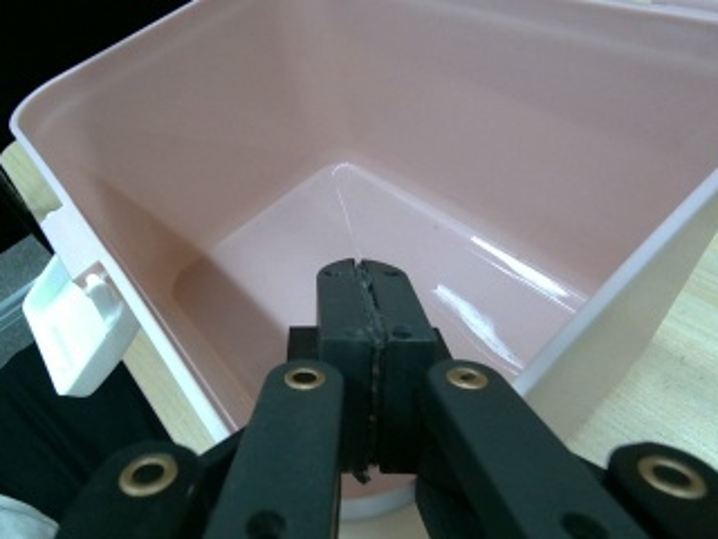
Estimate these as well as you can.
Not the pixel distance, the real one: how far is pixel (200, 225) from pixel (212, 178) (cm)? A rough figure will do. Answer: 3 cm
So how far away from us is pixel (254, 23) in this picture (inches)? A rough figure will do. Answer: 9 in
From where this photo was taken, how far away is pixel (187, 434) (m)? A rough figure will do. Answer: 0.22 m
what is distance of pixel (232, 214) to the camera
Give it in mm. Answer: 290 mm
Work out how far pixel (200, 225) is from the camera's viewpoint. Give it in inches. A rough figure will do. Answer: 11 in
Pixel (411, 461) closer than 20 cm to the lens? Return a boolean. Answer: true
